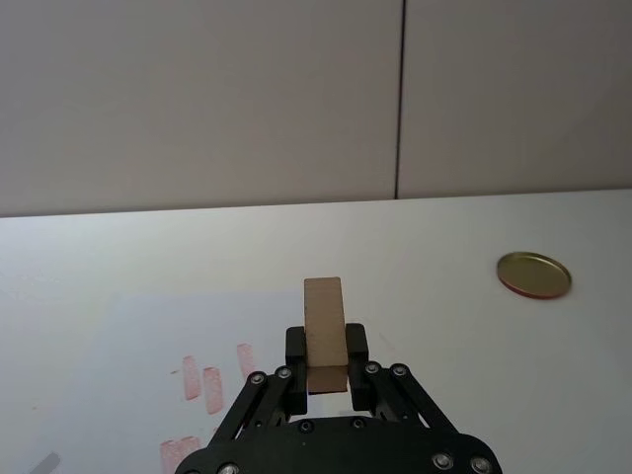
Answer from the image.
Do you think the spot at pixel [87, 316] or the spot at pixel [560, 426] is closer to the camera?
The spot at pixel [560, 426], it seems.

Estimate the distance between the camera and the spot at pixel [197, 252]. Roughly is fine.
About 435 mm from the camera.

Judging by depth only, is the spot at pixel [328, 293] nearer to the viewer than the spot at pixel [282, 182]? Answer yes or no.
yes

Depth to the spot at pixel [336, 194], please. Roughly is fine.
It's 498 mm away.

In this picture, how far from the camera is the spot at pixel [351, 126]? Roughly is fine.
I'd estimate 446 mm.

